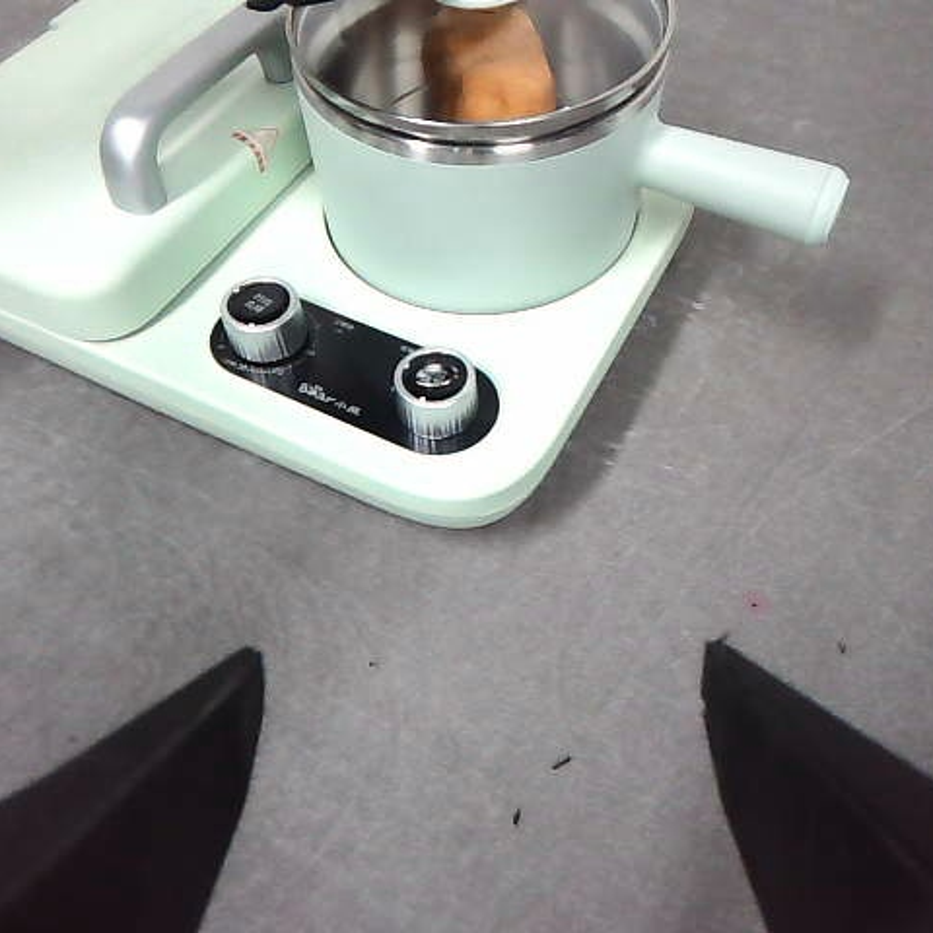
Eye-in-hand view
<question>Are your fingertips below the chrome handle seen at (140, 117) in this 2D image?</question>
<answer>Yes.</answer>
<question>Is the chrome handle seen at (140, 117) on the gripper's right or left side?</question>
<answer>Left.</answer>
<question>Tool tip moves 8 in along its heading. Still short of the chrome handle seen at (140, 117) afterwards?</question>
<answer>Yes.</answer>
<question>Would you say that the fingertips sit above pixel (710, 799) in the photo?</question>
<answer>Yes.</answer>
